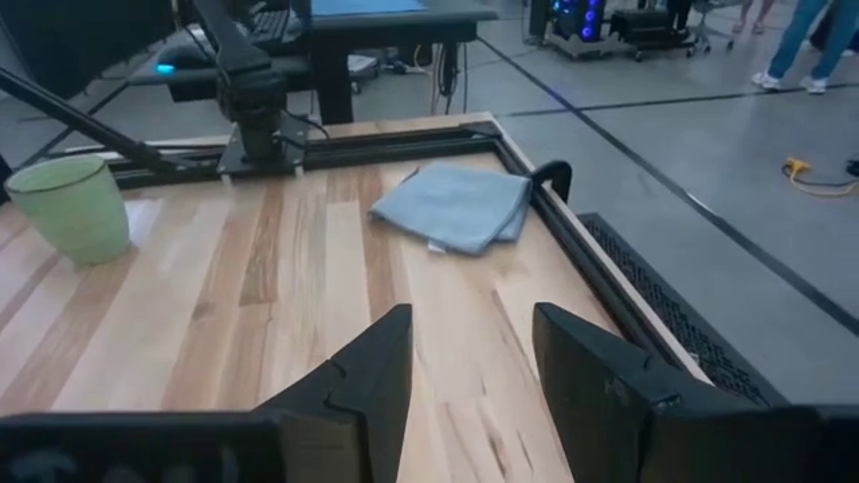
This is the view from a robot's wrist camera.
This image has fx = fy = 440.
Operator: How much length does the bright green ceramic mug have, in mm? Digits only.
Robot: 122
